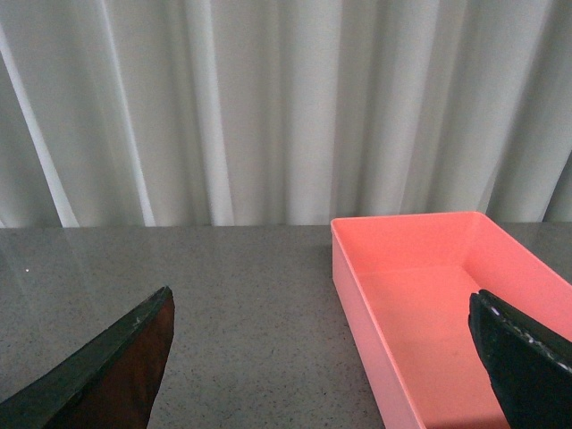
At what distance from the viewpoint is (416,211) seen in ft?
2.478

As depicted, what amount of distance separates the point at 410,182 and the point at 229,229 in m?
0.369

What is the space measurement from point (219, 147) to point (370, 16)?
33.2 cm

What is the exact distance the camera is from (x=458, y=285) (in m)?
0.554

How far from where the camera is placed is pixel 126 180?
0.714 m

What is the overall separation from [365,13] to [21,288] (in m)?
0.701

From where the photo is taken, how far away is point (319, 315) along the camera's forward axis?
502mm

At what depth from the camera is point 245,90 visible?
60.3 cm

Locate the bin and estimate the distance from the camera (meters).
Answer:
(357, 295), 0.409 meters

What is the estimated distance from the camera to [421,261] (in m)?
0.590

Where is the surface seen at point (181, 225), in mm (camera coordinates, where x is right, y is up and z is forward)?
(-218, -14, 744)

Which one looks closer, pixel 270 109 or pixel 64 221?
pixel 270 109

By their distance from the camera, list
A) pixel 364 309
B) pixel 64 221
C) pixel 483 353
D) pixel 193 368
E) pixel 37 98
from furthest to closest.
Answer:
pixel 64 221, pixel 37 98, pixel 193 368, pixel 364 309, pixel 483 353

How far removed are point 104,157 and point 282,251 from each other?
393mm

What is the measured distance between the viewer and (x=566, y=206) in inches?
28.94

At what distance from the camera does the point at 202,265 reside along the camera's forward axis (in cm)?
60.7

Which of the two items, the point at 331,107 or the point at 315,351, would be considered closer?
the point at 315,351

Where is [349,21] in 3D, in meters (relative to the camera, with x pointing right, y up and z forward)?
(0.099, 0.311, 0.557)
